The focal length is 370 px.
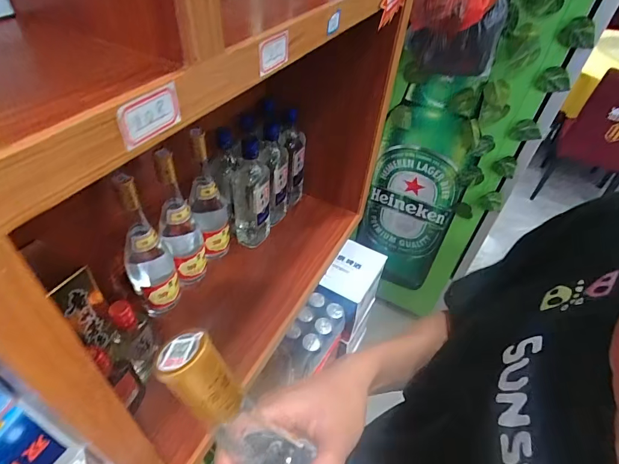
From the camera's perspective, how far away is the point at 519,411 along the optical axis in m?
0.211

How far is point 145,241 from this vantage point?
54.9 centimetres

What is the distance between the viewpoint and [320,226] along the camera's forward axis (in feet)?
2.774

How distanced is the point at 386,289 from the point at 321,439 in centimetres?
159.9

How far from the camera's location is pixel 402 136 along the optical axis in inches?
51.34

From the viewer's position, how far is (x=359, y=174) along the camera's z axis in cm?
108.5

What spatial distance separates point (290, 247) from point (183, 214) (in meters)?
0.270

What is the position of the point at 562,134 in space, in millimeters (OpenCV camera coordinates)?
(1575, -606, 2364)

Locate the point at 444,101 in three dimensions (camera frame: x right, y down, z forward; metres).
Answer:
(0.412, -0.397, 1.145)

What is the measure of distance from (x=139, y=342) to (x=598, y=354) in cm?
51.5

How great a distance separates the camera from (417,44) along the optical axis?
99.6cm

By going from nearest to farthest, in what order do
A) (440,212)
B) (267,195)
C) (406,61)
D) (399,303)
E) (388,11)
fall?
(388,11), (267,195), (406,61), (440,212), (399,303)

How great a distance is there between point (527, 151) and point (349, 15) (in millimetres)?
1012

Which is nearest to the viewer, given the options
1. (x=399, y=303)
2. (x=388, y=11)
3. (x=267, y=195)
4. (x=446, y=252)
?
(x=388, y=11)

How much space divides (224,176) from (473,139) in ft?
2.735

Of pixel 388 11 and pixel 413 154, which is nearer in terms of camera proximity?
pixel 388 11

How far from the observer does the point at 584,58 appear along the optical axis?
3.159ft

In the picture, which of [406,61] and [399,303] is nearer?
[406,61]

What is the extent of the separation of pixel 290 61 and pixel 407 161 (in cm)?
111.1

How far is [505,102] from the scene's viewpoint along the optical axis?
1051 millimetres

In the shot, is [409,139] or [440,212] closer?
[409,139]

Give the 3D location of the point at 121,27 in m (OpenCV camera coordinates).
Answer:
(-0.121, -0.132, 0.236)

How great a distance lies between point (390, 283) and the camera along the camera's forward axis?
1.781 meters
